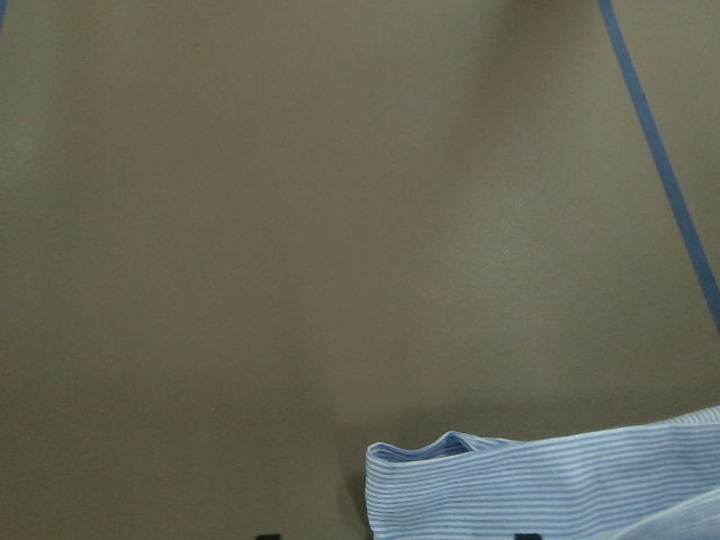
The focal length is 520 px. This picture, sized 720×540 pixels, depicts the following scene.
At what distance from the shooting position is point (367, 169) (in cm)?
30.1

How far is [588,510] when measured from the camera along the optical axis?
0.237m

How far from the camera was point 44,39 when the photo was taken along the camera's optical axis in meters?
0.319

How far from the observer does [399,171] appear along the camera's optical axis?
30.2cm

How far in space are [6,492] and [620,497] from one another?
0.900 ft

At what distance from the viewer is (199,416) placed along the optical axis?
0.796 feet

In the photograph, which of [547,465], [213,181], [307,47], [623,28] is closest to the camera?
[547,465]

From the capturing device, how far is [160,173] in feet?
0.946

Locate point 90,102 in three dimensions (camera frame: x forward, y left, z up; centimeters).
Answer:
(30.5, 15.8, 9.9)

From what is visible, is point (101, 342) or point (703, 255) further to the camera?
point (703, 255)

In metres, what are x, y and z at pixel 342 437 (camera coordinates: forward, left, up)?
(0.244, 0.008, -0.076)

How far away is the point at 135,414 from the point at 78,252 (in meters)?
0.090

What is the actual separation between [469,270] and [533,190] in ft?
0.220

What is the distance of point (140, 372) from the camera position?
24.8 centimetres

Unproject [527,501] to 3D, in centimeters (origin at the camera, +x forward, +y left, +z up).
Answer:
(23.6, -7.5, -10.3)

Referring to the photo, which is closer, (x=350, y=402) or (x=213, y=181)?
(x=350, y=402)

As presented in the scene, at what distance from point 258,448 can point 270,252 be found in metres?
0.098

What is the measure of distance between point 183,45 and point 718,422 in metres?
0.365

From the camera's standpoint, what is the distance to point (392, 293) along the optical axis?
0.896ft

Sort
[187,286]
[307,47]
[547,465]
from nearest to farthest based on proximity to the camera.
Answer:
[547,465], [187,286], [307,47]

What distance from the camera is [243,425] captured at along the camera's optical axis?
0.243 metres

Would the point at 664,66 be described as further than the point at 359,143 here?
Yes

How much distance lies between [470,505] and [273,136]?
8.66 inches
